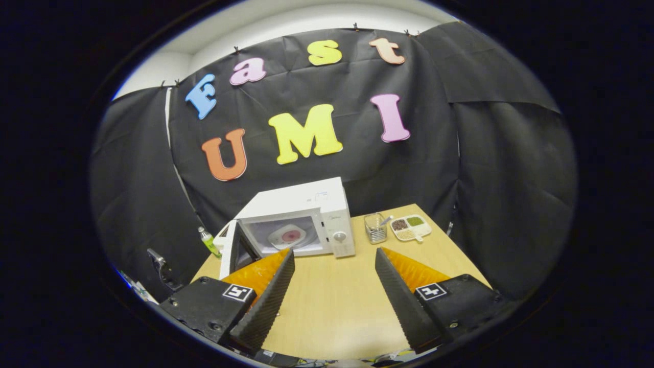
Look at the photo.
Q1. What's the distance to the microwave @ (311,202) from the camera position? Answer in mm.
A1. Roughly 546 mm from the viewpoint.

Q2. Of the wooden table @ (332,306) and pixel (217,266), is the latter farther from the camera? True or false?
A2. true

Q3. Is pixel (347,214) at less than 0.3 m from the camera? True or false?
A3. false

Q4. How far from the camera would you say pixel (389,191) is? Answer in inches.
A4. 35 in.

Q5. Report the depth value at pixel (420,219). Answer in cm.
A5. It's about 65 cm away.

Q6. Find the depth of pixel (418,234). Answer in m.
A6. The depth is 0.56 m.

